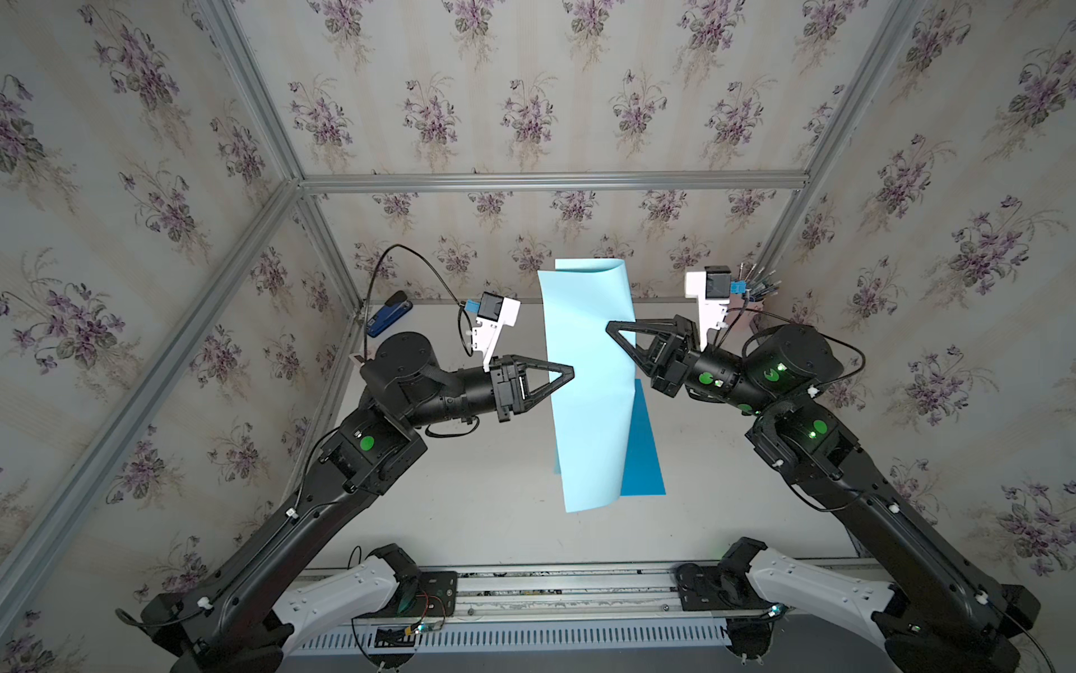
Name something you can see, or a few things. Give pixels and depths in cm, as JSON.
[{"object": "aluminium mounting rail", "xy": [648, 594], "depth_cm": 76.1}, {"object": "blue black stapler", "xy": [398, 305], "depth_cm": 116.9}]
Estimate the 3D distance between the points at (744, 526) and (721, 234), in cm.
72.6
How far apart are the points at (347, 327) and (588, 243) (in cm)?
74.5
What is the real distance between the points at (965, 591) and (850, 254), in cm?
72.0
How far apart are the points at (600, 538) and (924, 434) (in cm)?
61.3
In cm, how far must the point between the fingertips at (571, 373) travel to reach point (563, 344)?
3.8
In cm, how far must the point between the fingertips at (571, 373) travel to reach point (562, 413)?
5.1
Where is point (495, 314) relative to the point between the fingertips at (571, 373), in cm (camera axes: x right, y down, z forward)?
-9.2, -7.0, -3.2
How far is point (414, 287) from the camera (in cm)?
122.9
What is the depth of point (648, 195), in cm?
103.7
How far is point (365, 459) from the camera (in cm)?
42.1
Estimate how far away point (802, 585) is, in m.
0.562
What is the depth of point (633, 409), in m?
0.518
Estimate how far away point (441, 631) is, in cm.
70.9
